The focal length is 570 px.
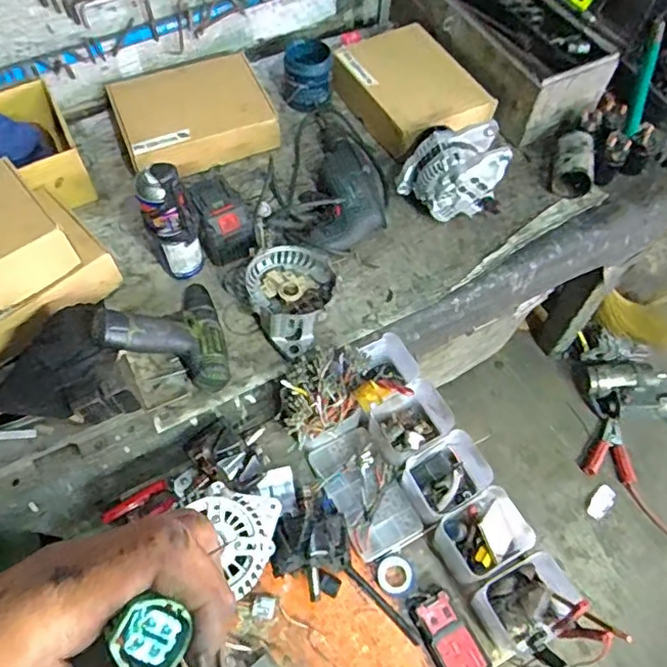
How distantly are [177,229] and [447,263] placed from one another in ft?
1.491

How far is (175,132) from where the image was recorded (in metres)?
1.015

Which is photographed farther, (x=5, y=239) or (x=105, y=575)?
(x=5, y=239)

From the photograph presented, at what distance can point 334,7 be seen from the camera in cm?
123.5

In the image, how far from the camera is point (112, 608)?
0.179 metres

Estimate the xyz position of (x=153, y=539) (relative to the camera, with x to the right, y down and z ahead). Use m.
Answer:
(-0.059, 0.067, 0.186)

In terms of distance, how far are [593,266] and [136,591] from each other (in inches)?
43.08

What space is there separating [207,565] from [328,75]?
1.093 metres

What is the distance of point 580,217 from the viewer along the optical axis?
3.432 feet

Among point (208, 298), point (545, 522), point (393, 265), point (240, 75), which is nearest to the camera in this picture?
point (208, 298)

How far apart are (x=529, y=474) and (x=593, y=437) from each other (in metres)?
0.195

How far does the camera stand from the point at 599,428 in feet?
4.730

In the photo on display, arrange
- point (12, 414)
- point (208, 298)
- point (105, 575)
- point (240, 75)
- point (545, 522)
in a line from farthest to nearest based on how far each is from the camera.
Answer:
1. point (545, 522)
2. point (240, 75)
3. point (208, 298)
4. point (12, 414)
5. point (105, 575)

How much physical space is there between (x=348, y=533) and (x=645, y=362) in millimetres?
1037

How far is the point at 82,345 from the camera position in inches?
29.54

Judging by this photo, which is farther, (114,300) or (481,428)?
(481,428)

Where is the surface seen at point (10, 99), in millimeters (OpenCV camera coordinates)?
(-581, -421, 1027)

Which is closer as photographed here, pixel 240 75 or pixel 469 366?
pixel 240 75

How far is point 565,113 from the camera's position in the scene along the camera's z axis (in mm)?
1105

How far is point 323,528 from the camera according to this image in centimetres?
73.5

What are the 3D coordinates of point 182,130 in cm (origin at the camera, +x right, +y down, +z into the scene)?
(-26.9, -36.2, 101.7)

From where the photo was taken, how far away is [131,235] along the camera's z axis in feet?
3.232

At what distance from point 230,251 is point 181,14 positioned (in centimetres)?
49.7
